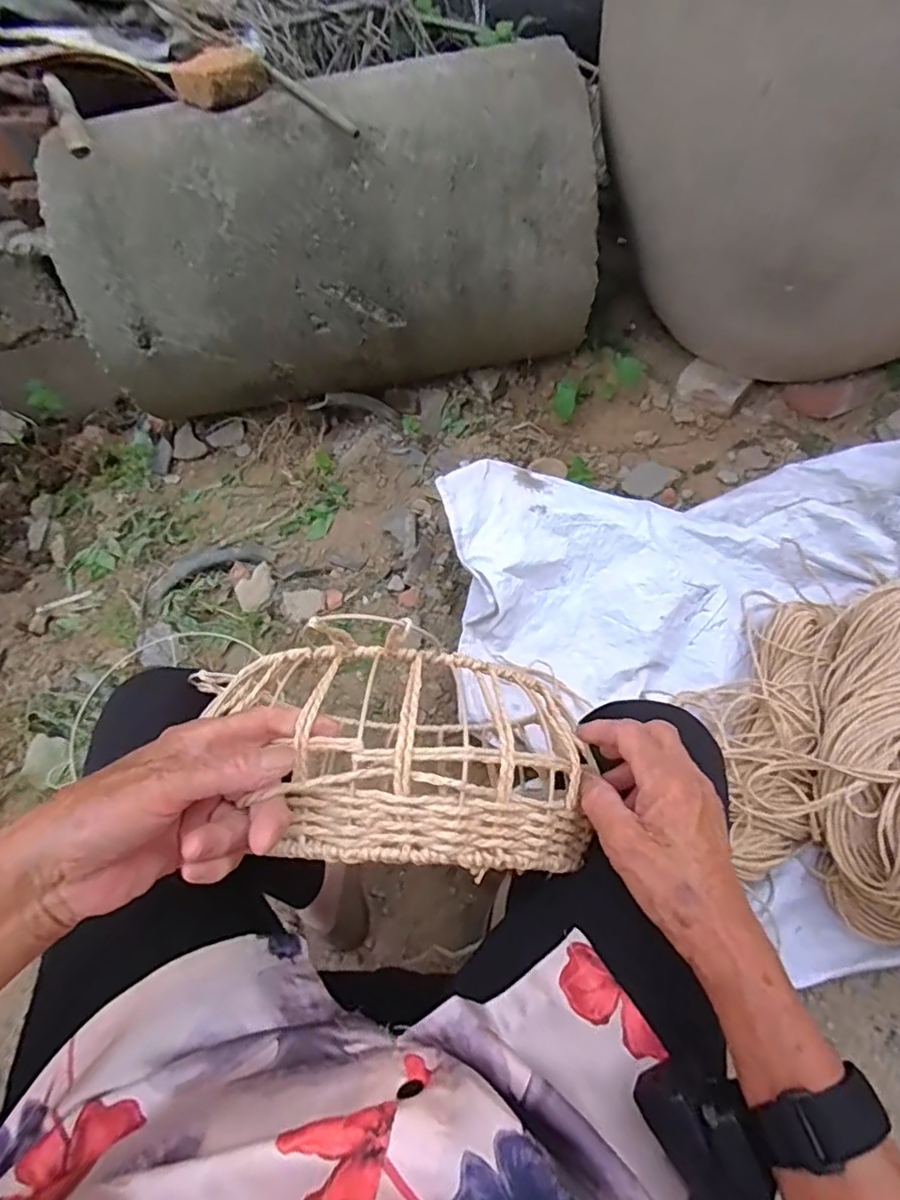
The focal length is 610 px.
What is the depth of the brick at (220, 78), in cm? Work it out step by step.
Edges: (174, 91), (264, 62)
Physical size ≈ 14.9 cm
Apparent size = √((264 - 174)² + (91 - 62)²) = 95 px
Distance from the camera = focal length · physical size / apparent size = 610 · 14.9 / 95 = 95.7 cm
